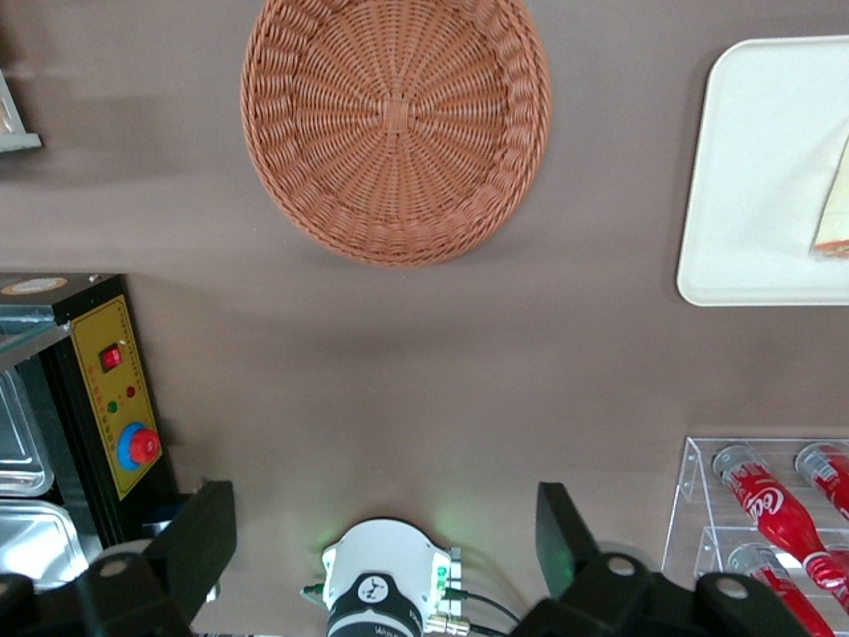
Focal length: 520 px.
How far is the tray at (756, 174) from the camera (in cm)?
53.2
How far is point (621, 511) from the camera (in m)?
0.702
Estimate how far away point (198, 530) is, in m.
0.125
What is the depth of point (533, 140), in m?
0.480
